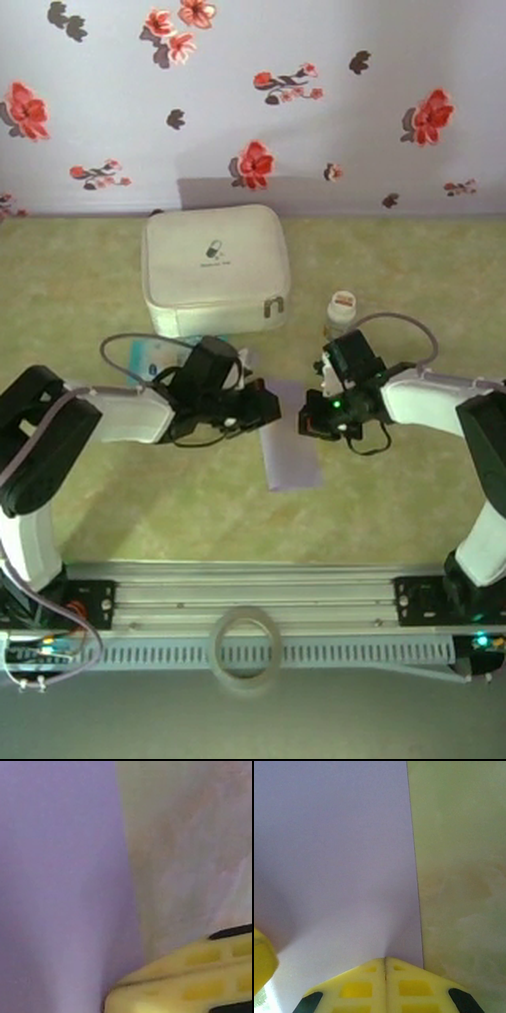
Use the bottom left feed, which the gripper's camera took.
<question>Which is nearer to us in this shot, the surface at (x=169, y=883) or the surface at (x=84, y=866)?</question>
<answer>The surface at (x=84, y=866)</answer>
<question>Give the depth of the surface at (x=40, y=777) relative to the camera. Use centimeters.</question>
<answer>Roughly 11.4 cm</answer>
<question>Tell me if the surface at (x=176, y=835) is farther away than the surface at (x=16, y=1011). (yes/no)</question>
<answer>Yes</answer>
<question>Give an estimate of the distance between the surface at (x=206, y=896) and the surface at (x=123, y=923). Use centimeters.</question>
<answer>Roughly 4.5 cm</answer>
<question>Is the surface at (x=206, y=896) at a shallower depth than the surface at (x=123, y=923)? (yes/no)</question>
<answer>No</answer>
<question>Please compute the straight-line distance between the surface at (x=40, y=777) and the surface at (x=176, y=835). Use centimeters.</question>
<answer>Roughly 5.8 cm</answer>
